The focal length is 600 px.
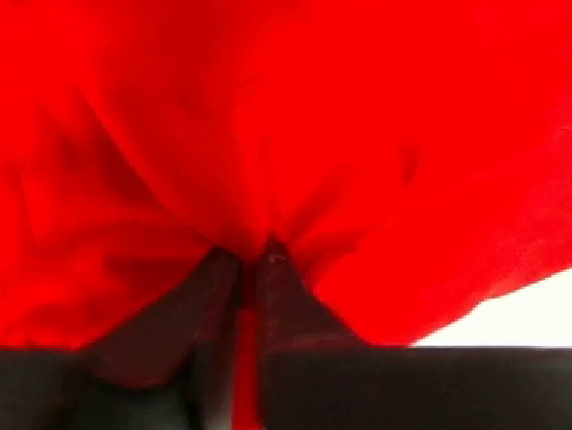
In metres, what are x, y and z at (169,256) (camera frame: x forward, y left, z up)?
(0.144, 0.028, -0.010)

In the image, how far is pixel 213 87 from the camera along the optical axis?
13.3 cm

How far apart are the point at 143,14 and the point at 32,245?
6.1cm

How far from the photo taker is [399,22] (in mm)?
135

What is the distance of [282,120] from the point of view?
0.14 metres

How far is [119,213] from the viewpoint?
0.14m

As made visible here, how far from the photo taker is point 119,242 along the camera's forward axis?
0.472 ft

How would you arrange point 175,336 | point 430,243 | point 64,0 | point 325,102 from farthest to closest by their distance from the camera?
1. point 430,243
2. point 325,102
3. point 64,0
4. point 175,336

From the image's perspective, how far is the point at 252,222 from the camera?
0.14m

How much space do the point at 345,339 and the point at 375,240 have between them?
0.07m

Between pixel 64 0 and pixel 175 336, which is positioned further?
pixel 64 0

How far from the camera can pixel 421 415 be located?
0.04 metres

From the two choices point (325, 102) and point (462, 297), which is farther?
point (462, 297)

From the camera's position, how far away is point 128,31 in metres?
0.12

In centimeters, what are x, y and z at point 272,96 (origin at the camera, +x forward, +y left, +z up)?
(13.7, 0.3, 2.7)

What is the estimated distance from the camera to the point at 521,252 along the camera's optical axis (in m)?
0.17

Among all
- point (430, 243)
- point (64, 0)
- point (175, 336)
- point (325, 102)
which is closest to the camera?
point (175, 336)

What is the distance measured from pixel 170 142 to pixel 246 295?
1.50 inches

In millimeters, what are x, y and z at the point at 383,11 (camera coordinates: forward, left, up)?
(134, -22, 46)

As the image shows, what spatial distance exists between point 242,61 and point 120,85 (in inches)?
1.08

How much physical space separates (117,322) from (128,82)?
0.191 feet

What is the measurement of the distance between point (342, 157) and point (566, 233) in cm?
7.5

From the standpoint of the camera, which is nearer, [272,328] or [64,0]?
[272,328]
